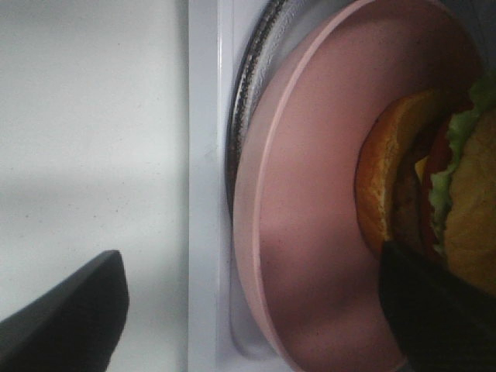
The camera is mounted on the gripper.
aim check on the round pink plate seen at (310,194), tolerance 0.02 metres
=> Nope
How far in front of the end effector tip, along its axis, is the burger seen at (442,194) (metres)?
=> About 0.058 metres along the axis.
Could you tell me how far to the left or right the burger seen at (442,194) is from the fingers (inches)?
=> It comes to 3.5 inches to the right.
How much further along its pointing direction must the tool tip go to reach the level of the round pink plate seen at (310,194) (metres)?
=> About 0.086 metres along the axis.
